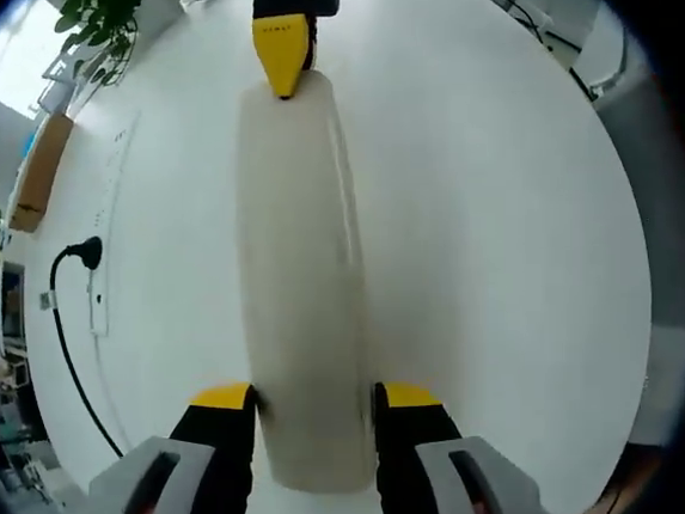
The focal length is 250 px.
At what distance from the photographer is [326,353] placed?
0.096 meters

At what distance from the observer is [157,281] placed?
0.527 feet

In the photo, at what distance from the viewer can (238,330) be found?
0.145 metres

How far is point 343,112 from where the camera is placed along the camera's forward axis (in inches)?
6.45

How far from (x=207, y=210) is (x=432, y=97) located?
0.190 metres

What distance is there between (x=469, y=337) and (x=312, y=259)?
0.325ft

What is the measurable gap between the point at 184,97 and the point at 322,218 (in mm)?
249

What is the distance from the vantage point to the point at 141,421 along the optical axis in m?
0.142

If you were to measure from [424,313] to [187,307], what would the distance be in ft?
0.516

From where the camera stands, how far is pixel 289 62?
9.3 cm

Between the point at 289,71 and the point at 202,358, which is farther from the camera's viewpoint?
the point at 202,358

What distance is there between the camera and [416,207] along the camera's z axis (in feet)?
0.473

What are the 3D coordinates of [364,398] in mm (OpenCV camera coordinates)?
(10, 59, 94)

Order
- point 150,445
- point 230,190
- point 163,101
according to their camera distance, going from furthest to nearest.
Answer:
1. point 163,101
2. point 230,190
3. point 150,445

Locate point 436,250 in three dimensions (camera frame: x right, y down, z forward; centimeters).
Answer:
(5.4, -0.4, 13.8)

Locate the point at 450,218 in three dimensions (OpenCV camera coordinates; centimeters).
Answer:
(6.4, -2.4, 14.1)

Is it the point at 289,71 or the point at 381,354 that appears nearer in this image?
the point at 289,71

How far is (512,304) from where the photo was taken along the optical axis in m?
0.127

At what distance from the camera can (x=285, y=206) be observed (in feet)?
0.352

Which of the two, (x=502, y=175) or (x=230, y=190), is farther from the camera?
(x=230, y=190)

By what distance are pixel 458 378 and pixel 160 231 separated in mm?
239

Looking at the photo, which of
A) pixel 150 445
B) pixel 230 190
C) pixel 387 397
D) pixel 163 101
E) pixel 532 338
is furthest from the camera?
pixel 163 101

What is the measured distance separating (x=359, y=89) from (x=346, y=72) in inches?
1.06
